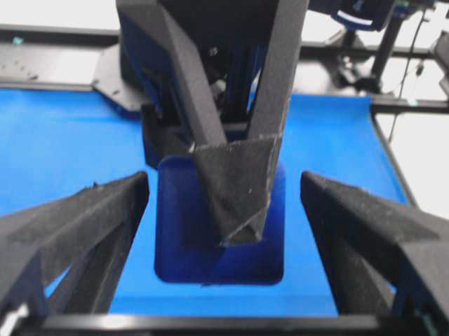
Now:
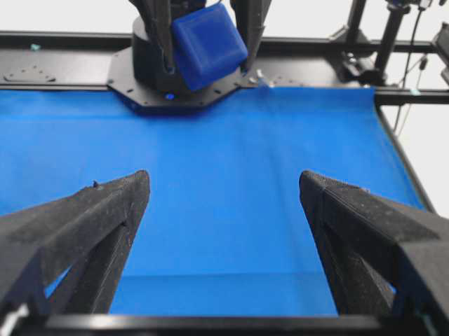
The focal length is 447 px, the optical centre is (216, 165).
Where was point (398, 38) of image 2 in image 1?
[396, 44]
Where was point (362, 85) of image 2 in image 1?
[358, 92]
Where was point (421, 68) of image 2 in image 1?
[417, 75]
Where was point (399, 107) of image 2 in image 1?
[395, 116]
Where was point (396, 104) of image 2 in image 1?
[392, 113]
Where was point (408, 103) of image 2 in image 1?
[404, 112]
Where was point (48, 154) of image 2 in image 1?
[26, 158]
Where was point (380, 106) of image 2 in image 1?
[375, 114]
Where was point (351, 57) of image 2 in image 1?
[347, 62]
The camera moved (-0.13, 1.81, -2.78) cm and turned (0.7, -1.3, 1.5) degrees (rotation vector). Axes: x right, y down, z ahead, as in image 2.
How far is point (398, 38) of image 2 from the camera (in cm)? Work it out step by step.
In image 1: (396, 44)
Lens distortion: small
Without the rotation = (396, 44) rotated by (-0.7, 1.3, -1.5) degrees = (404, 44)
Parallax in x = 404 - 398 = 6 px, too small to triangulate
Depth by eye ≈ 87.9 cm
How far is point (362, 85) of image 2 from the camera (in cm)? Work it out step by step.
In image 1: (358, 92)
Lens distortion: small
Without the rotation = (358, 92) rotated by (-0.7, 1.3, -1.5) degrees = (367, 93)
Parallax in y = 93 - 85 = 8 px, too small to triangulate
Depth by eye ≈ 75.1 cm
